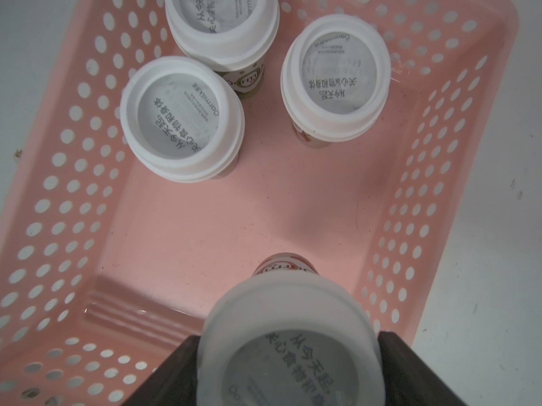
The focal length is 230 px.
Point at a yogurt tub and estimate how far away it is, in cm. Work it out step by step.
Pixel: (183, 123)
Opposite edges: (120, 119), (244, 119)
Apparent size = 244 - 120 = 124 px
True size ≈ 7.6 cm
Depth = focal length · true size / apparent size = 230 · 7.6 / 124 = 14.1 cm
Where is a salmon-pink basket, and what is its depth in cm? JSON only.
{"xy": [118, 251], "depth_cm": 21.1}
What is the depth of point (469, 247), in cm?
23.8
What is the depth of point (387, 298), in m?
0.175
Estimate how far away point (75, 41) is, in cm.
14.3
